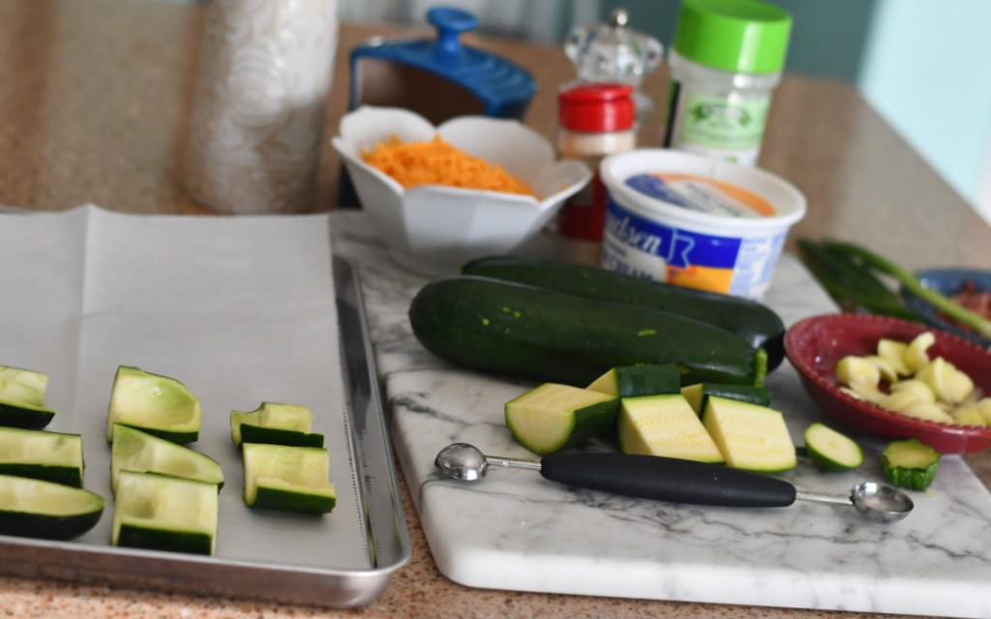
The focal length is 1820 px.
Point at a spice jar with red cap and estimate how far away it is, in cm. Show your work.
Pixel: (590, 145)
Opposite edges: (581, 240), (603, 83)
Span in the image = sqrt((603 - 581)**2 + (240 - 83)**2) = 159 px
Real span ~ 9.7 cm
Distance from the camera = focal length * real span / span in the image = 1820 * 9.7 / 159 = 111.0 cm
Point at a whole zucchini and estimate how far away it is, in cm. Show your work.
Pixel: (570, 335)
Opposite edges: (409, 314), (766, 362)
Span in the image = sqrt((766 - 409)**2 + (362 - 314)**2) = 360 px
Real span ~ 19.0 cm
Distance from the camera = focal length * real span / span in the image = 1820 * 19.0 / 360 = 96.1 cm
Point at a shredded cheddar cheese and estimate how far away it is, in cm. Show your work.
Pixel: (439, 165)
Opposite edges: (364, 152), (532, 191)
Span in the image = sqrt((532 - 364)**2 + (191 - 152)**2) = 172 px
Real span ~ 10.2 cm
Distance from the camera = focal length * real span / span in the image = 1820 * 10.2 / 172 = 107.9 cm
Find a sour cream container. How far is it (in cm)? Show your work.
Pixel: (697, 220)
Opposite edges: (608, 204), (786, 236)
Span in the image = sqrt((786 - 608)**2 + (236 - 204)**2) = 181 px
Real span ~ 10.4 cm
Distance from the camera = focal length * real span / span in the image = 1820 * 10.4 / 181 = 104.6 cm
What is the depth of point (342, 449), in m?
0.888
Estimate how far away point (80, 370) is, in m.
0.916
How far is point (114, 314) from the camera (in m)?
0.974
